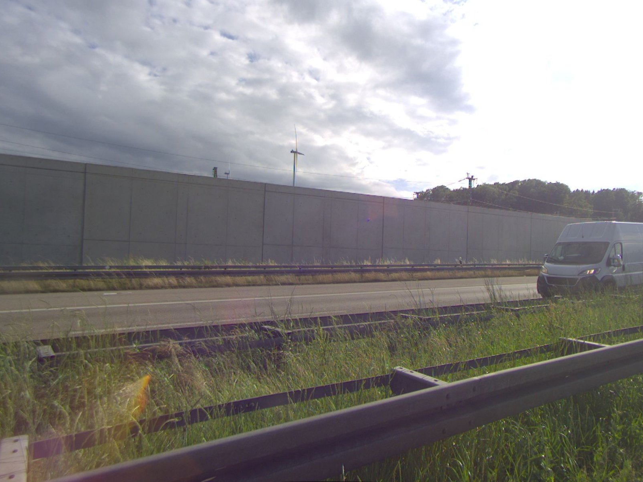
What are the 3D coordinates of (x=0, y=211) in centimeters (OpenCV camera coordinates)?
(-1527, -135, 1917)

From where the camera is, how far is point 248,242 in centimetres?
2551

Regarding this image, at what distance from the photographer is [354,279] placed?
21604 millimetres

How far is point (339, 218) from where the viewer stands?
95.4 feet

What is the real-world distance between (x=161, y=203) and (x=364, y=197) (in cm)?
1457

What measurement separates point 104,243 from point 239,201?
7855 millimetres

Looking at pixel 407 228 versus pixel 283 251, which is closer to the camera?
pixel 283 251

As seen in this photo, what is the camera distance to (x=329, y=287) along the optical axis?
16473 millimetres

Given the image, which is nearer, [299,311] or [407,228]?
[299,311]

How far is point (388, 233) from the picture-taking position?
3148 cm

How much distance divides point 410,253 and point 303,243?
10.0 meters

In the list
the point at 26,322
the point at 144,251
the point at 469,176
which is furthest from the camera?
the point at 469,176

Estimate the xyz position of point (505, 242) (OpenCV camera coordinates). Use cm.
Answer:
(1848, 18, 3933)

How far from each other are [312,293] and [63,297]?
25.6 feet

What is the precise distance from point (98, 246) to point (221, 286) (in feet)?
29.9

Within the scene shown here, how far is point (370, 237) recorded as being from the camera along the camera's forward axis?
30561mm

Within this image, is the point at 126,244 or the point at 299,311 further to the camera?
the point at 126,244

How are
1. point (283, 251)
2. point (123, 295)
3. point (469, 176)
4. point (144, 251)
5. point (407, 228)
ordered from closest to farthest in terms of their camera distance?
point (123, 295), point (144, 251), point (283, 251), point (407, 228), point (469, 176)

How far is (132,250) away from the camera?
869 inches

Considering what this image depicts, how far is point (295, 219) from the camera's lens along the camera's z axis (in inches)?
1071

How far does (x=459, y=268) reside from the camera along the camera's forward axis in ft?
86.3

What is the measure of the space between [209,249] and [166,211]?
3.23 meters

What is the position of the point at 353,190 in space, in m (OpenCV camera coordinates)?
(2.39, -3.65, 29.76)
